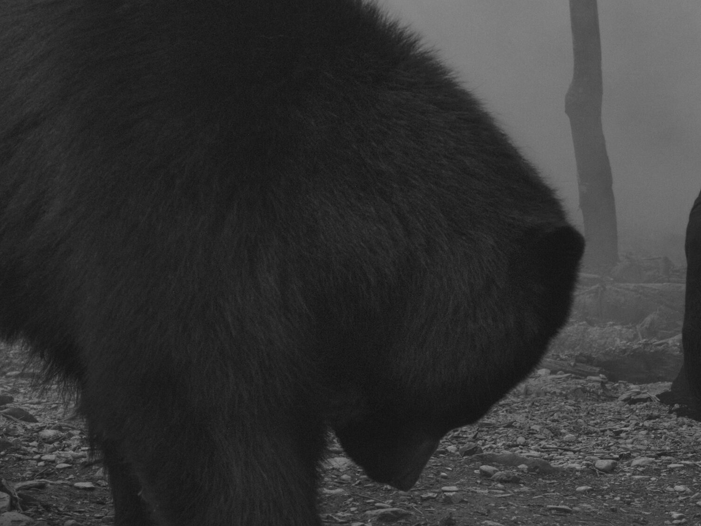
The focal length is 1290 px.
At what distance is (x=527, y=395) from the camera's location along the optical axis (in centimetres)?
602

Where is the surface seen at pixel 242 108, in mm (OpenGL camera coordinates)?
(-210, 299, -2506)

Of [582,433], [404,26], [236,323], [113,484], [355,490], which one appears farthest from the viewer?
[582,433]

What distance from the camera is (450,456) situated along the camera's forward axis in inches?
184

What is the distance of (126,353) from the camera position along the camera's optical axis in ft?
8.09

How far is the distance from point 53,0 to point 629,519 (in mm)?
2286

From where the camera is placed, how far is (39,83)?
2.78 meters

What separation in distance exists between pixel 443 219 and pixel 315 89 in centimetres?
37

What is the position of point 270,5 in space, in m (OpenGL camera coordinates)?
(-0.16, 0.53, -2.66)

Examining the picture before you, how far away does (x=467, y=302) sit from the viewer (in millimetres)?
2457

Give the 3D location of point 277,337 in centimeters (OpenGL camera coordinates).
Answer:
(-14, -14, -241)

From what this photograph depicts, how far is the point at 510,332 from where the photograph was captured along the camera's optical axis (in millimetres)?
2488

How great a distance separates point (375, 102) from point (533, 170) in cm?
37

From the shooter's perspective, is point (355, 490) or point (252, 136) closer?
point (252, 136)

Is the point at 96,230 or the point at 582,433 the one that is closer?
the point at 96,230

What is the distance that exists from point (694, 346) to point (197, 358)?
353 centimetres

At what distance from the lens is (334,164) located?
2.49 meters

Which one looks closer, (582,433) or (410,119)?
(410,119)

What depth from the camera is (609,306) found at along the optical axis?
26.8 feet

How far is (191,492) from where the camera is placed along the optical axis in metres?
2.45

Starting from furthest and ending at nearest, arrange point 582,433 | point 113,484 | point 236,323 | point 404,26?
point 582,433, point 113,484, point 404,26, point 236,323

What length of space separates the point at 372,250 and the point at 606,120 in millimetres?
9189

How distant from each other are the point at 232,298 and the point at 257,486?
36 cm
